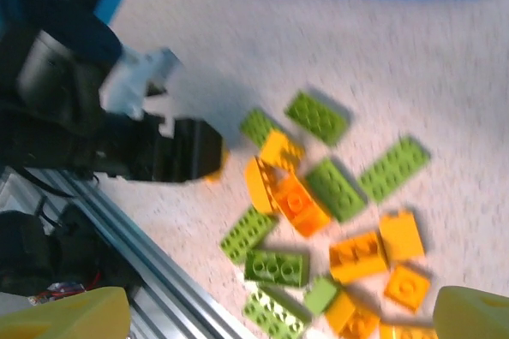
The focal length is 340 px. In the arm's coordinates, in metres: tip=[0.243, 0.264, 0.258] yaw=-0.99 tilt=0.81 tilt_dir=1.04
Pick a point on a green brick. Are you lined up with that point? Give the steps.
Green brick: at (330, 187)
Going straight down, the gripper lands at: (390, 275)
Error right in the image ~ -0.051 m
Error up in the image ~ 0.084 m
Image right, in the arm's axes = (cos(yaw), sin(yaw)) = (cos(-0.99), sin(-0.99)) = (0.549, -0.836)
Image up, in the arm's axes = (-sin(yaw), cos(yaw)) = (0.836, 0.549)
Move = error right * image right + error up * image up = -0.051 * (0.549, -0.836) + 0.084 * (0.836, 0.549) = (0.042, 0.089) m
Goal = tip + move = (0.243, 0.264) + (0.042, 0.089) = (0.285, 0.353) m
Distance to move = sqrt(0.042**2 + 0.089**2) = 0.098 m
Lined up (within 0.02 m)? 0.098 >= 0.02, so no
